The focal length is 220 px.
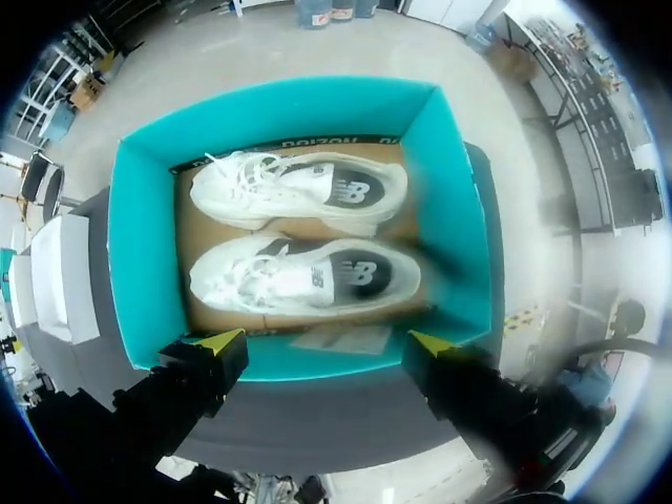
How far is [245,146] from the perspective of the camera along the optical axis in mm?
286

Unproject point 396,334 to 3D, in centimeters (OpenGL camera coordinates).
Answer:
(7.7, -9.3, -23.4)

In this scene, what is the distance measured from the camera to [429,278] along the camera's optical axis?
0.304 m

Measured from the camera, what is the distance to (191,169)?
1.004 ft

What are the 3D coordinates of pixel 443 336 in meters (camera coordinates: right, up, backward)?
(0.122, -0.089, -0.202)

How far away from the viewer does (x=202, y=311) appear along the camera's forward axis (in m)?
0.302

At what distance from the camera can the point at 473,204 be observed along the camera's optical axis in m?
0.189

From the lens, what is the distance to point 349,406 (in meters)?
0.325

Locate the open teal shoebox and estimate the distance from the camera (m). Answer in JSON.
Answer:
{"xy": [142, 264], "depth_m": 0.211}

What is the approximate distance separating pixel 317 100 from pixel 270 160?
0.090 m

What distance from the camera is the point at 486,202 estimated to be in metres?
0.351

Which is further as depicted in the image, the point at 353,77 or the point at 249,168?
the point at 249,168

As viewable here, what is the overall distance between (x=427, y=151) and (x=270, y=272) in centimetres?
24.7

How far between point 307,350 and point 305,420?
0.225 metres

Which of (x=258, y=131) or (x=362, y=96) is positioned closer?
(x=362, y=96)

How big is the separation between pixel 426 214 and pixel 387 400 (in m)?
0.327

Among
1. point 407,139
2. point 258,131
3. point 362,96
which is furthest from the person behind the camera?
point 407,139

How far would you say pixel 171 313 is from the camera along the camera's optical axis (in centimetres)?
25.9
